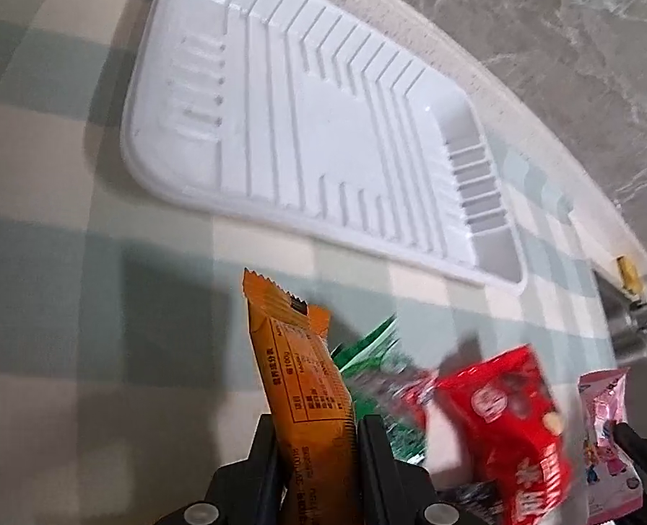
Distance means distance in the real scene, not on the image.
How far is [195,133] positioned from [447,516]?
183 millimetres

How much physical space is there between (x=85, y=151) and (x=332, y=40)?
0.207 m

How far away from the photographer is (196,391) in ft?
0.483

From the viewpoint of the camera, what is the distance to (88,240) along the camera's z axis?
0.143 m

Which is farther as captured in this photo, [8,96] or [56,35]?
[56,35]

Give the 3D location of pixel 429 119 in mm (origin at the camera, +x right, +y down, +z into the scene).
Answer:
(89, -123, 360)

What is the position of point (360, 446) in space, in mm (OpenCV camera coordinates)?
(9, 44, 101)

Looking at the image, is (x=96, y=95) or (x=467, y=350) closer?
(x=96, y=95)

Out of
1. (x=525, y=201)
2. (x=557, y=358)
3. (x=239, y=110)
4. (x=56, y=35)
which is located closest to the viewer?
(x=56, y=35)

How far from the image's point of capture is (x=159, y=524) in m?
0.067

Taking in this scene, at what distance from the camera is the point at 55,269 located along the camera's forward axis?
0.131 m

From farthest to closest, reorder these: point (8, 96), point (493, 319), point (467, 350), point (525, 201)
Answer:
point (525, 201)
point (493, 319)
point (467, 350)
point (8, 96)

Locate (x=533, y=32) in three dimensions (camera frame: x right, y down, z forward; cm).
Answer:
(18.1, -20.7, 32.3)

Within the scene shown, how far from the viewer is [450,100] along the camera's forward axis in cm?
35.9

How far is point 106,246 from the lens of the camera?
147 millimetres

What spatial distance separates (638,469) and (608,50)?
37.3 centimetres

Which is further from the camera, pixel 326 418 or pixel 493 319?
pixel 493 319

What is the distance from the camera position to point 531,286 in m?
0.372

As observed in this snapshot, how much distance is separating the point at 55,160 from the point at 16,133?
21 mm

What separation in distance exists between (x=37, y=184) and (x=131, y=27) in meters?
0.111

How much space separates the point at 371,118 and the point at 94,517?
11.06 inches

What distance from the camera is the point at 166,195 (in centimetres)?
14.2

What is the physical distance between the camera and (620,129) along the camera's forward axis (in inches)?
17.27
